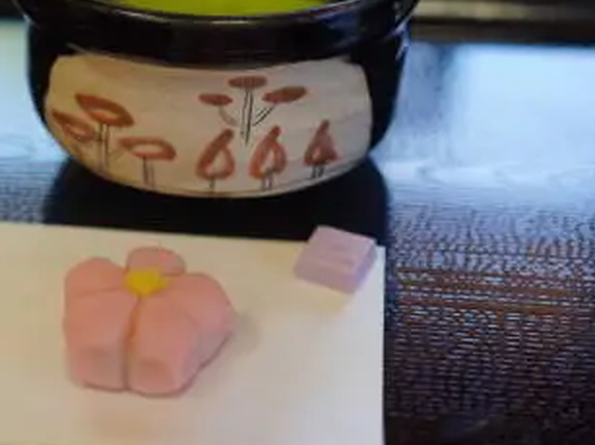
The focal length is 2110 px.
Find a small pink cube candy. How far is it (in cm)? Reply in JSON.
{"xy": [336, 260], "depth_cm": 63.0}
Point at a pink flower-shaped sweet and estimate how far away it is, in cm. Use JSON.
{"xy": [142, 322], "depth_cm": 58.6}
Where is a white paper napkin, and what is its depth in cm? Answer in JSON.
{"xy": [33, 405], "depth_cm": 58.3}
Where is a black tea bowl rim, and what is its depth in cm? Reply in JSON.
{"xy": [216, 31], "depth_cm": 61.1}
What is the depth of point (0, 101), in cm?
72.5
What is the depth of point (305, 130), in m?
0.640
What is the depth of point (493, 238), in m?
0.653
